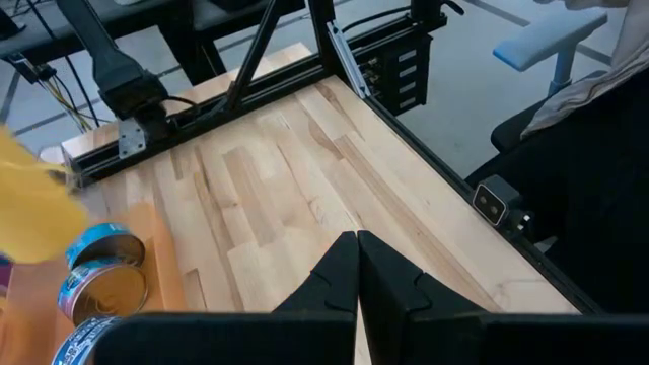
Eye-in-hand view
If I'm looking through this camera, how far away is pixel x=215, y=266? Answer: 0.445 meters
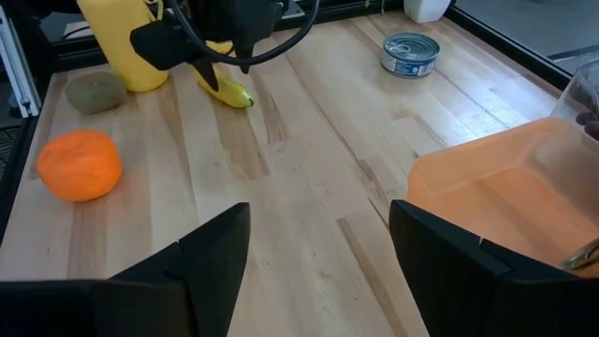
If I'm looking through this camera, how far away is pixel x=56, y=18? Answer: 0.586 meters
